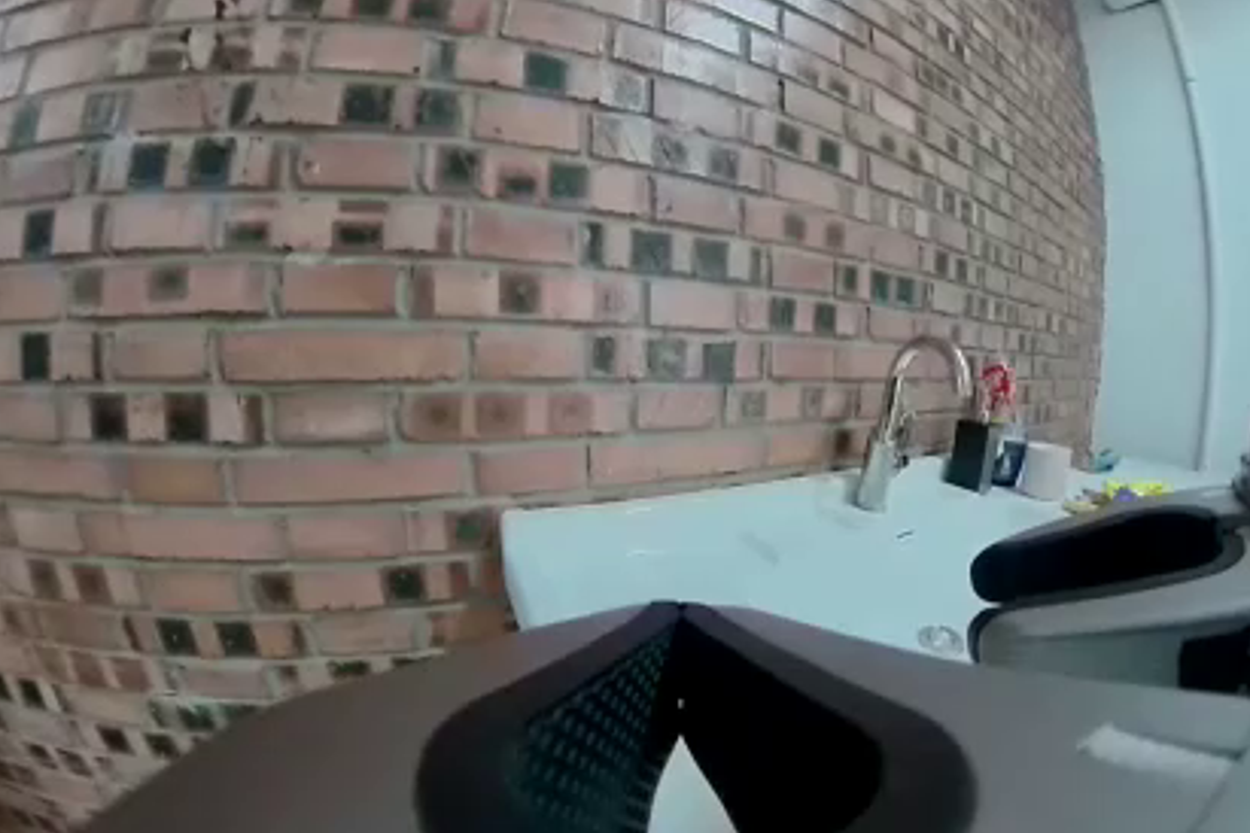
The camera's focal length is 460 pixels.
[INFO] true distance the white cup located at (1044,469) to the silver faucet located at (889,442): 38.4 cm
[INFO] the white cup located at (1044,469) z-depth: 69.4 cm
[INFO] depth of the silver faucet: 61.6 cm
